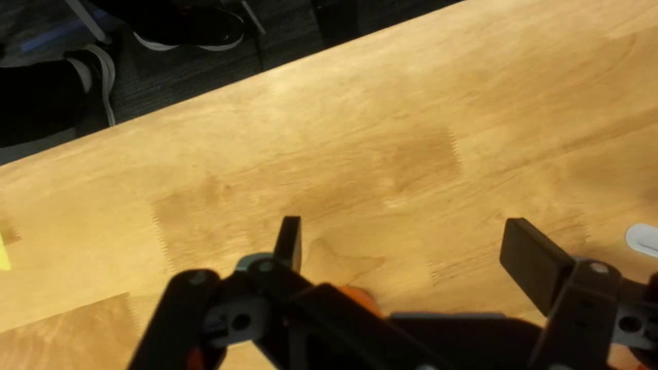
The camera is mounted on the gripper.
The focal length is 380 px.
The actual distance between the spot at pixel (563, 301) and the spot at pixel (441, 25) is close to 0.281 m.
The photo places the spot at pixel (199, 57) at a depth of 1.142 m.
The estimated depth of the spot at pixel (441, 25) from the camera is 0.317 m.
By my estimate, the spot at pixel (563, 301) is 0.092 m from the camera.
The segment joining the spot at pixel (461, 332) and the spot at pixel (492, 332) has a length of 0.007 m.
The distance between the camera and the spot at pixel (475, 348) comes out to 0.085 m.
